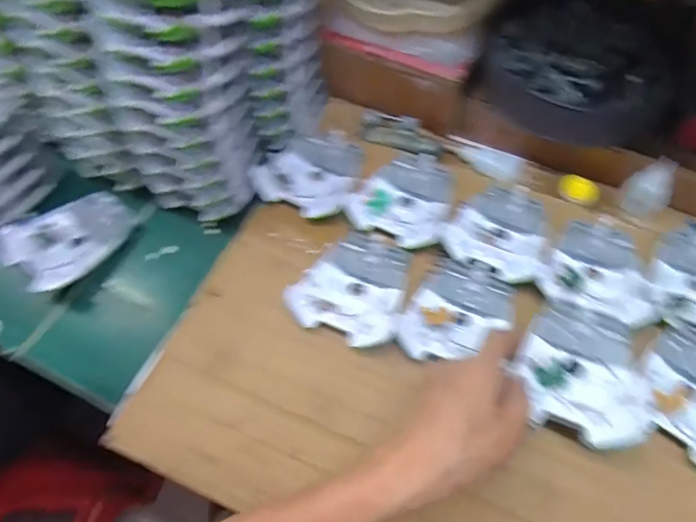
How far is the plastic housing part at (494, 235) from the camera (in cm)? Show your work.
Edge pixels: (442, 235), (547, 234)
Physical size ≈ 10.7 cm
Apparent size = sqrt((547 - 442)^2 + (235 - 234)^2) = 105 px
Focal length ≈ 480 px
Depth = focal length * physical size / apparent size = 480 * 10.7 / 105 = 48.9 cm
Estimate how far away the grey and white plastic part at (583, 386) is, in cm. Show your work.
Edge pixels: (588, 311), (588, 447)
Physical size ≈ 11.3 cm
Apparent size = 447 - 311 = 136 px
Depth = focal length * physical size / apparent size = 480 * 11.3 / 136 = 39.9 cm
